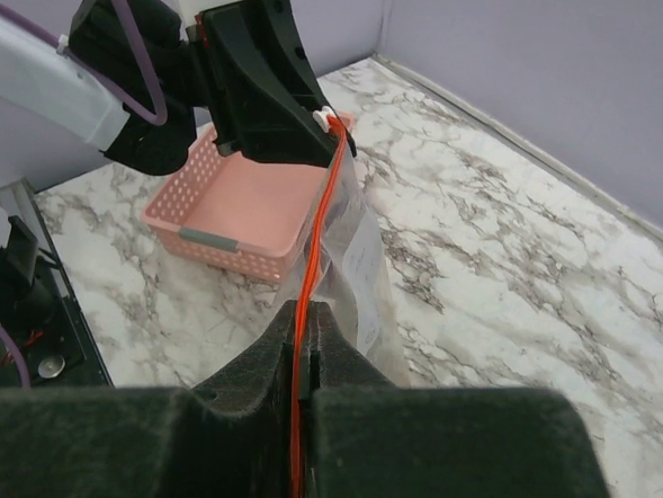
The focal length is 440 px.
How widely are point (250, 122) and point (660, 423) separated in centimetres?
52.4

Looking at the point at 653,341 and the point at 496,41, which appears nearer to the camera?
the point at 653,341

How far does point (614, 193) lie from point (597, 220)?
7.3 centimetres

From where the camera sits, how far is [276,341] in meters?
0.10

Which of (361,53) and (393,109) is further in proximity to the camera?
(361,53)

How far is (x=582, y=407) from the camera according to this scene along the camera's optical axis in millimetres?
488

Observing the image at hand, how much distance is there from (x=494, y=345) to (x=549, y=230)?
21.9 cm

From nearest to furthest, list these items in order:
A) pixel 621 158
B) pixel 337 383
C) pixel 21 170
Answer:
pixel 337 383
pixel 621 158
pixel 21 170

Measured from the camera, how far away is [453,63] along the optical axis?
2.749 ft

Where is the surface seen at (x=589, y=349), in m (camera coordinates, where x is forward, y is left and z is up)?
(0.531, -0.309, -0.121)

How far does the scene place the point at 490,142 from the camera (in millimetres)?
777

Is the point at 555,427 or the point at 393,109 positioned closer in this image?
the point at 555,427

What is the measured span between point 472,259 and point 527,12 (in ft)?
1.28

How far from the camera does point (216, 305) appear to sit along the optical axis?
57.6 cm

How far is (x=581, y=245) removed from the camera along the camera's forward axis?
631 mm

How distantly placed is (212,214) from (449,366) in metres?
0.40

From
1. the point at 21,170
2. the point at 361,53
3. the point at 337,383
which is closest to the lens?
the point at 337,383

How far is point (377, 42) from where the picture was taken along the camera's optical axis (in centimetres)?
98.0

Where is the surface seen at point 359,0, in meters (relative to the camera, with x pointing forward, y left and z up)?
(0.884, -0.056, 0.496)

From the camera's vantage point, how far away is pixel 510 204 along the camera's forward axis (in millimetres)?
682

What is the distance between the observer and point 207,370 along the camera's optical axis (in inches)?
20.47

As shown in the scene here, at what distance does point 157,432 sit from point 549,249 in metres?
0.68

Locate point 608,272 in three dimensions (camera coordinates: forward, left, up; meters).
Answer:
(0.601, -0.376, -0.031)
